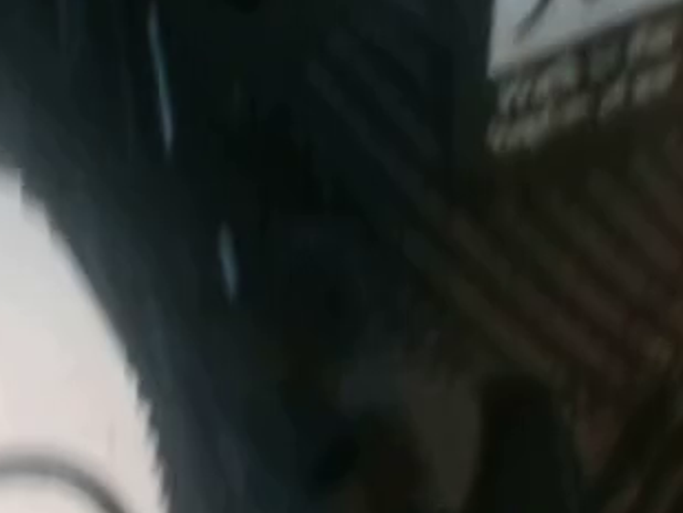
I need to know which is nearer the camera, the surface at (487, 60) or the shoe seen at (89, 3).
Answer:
surface at (487, 60)
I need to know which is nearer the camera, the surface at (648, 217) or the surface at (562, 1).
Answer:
surface at (562, 1)
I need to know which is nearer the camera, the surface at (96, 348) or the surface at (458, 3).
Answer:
surface at (458, 3)
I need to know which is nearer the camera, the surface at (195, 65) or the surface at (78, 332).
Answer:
surface at (195, 65)
